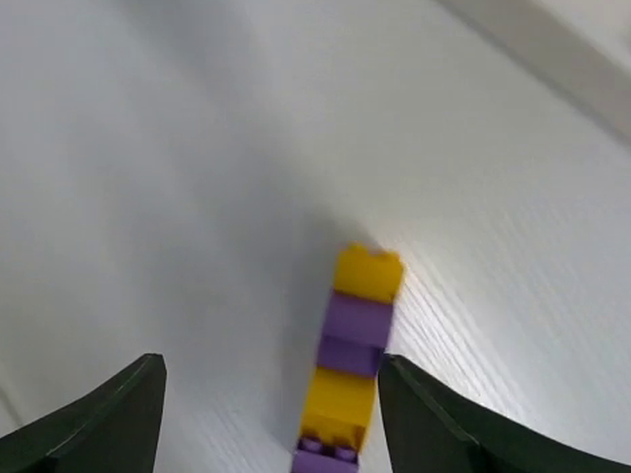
- Please indicate whether the purple lego located at (x=322, y=468) is to the right or left of the gripper jaws in the image.
1: right 2: left
- 1
- The purple brick located at (x=355, y=320) stays where it is. Does the purple lego located at (x=322, y=468) need to move up or down in the image to get there?
1: up 2: down
- 1
- Will moving the gripper forward by 4.9 cm overshoot the yellow lego located at (x=370, y=276) at the fingertips?
1: No 2: Yes
- 1
- To put the purple lego located at (x=322, y=468) at the yellow lego located at (x=370, y=276), which way in the frame must it move? Choose up or down.
1: up 2: down
- 1
- Along the image's horizontal axis, which side of the purple brick located at (x=355, y=320) do the jaws fall on?
1: right 2: left
- 2
- Tell me: left or right, which way does the yellow lego located at (x=370, y=276) have to move in this photo to be in line with the gripper?
1: right 2: left
- 2
